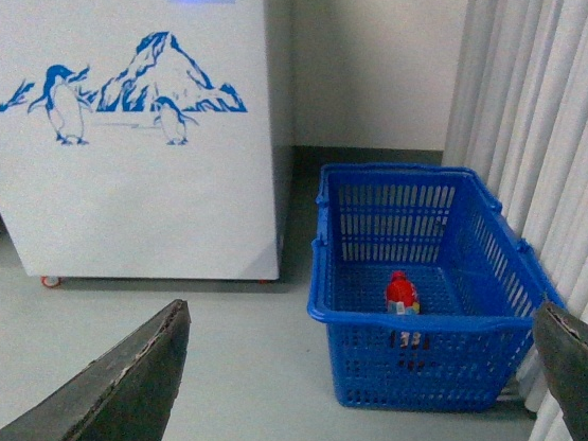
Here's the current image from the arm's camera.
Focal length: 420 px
[request] is the blue basket @ (427, 222) too wide for a gripper opening of 20 centimeters? Answer in JSON.
[reply] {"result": true}
[request] Taking the fridge @ (138, 122) as the fixed target, in which direction, right or left, must the blue basket @ (427, 222) travel within the frame? Answer in JSON.
[reply] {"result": "left"}
[request] which way does the fridge @ (138, 122) move in the image to get to the blue basket @ (427, 222), up or down? Answer in JSON.
[reply] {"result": "down"}
